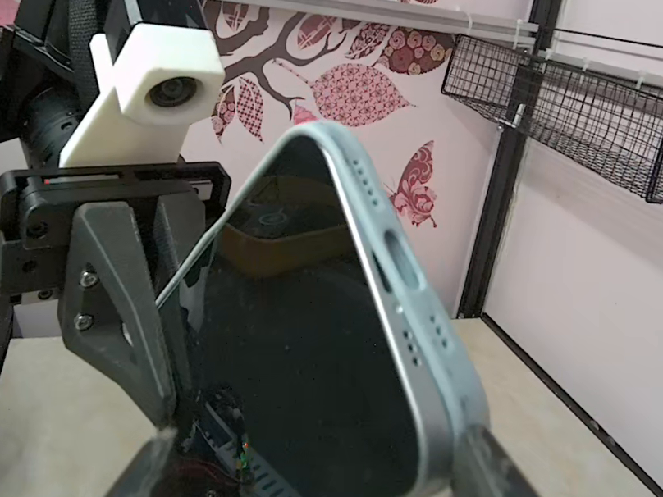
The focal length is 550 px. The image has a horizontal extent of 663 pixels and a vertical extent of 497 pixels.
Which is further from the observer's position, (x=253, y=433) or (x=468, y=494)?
(x=253, y=433)

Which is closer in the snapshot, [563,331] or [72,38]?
[72,38]

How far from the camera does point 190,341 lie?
189 mm

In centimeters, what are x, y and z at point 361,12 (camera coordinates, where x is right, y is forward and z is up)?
(4.0, 71.8, 30.5)

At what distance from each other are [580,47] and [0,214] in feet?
2.613

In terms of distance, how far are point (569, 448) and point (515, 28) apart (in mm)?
541

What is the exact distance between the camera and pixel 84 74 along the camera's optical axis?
26.2cm

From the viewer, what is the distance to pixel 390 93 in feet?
2.679

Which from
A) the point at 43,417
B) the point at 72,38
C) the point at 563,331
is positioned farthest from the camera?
the point at 563,331

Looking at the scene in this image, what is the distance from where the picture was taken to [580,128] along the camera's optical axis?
0.791 m

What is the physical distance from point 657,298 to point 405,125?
397mm

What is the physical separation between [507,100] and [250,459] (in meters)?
0.819

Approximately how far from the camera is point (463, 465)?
0.320ft

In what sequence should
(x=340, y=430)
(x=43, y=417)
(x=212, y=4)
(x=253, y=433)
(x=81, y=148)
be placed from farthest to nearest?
(x=212, y=4)
(x=43, y=417)
(x=81, y=148)
(x=253, y=433)
(x=340, y=430)

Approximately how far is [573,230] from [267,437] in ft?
2.570

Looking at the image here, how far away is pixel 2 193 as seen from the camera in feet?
0.714

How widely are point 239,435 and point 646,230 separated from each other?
71.7cm

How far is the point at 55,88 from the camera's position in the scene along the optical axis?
29.6cm

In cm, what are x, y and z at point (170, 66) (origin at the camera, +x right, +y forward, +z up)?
(-5.7, 18.3, 6.0)

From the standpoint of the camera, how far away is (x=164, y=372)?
200mm

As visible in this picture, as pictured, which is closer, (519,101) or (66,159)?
(66,159)

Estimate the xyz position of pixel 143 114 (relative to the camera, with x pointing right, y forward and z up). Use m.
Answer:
(-0.070, 0.197, 0.047)

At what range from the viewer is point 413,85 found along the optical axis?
82.4cm
